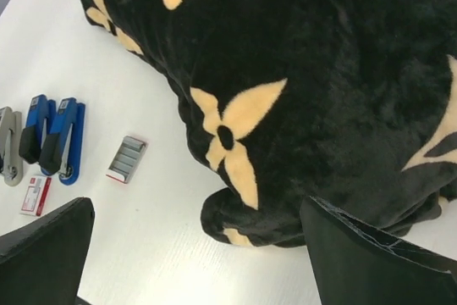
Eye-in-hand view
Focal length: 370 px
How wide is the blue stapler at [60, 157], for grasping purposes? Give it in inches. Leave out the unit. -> 2.3
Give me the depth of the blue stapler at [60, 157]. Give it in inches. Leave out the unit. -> 23.2
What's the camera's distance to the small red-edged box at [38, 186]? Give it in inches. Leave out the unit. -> 24.5
